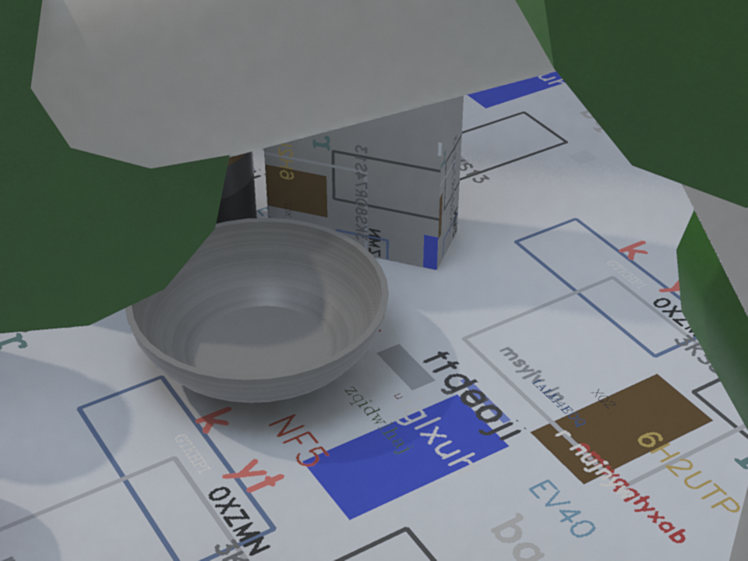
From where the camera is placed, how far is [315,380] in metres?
0.542

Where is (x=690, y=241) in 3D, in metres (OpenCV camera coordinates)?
(0.077, -0.009, 0.316)

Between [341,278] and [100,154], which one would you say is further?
[341,278]

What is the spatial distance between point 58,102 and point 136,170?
24mm

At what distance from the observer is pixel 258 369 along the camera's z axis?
584 millimetres

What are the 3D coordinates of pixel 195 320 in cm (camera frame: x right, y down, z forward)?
(-8.3, 1.9, 60.7)

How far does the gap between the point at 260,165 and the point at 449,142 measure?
147 millimetres

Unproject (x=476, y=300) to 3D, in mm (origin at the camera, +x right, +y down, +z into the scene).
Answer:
(50, 10, 631)

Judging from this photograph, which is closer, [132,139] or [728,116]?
[728,116]

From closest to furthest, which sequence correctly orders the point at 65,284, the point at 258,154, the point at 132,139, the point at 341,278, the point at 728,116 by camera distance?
the point at 728,116 → the point at 132,139 → the point at 65,284 → the point at 341,278 → the point at 258,154

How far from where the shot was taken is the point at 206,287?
617mm

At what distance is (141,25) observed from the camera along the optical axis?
245 millimetres

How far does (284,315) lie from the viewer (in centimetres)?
61.5

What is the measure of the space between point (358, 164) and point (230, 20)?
39.5 centimetres

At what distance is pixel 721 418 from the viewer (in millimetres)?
564

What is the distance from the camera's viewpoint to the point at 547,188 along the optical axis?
0.709 m

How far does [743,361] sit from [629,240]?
388mm

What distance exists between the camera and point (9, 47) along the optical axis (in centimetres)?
26.3

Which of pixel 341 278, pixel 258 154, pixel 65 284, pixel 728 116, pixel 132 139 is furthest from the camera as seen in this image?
pixel 258 154

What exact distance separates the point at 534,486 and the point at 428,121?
17.6cm

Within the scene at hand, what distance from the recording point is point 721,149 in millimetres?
183

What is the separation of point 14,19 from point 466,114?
532mm

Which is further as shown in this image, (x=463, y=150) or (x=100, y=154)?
(x=463, y=150)
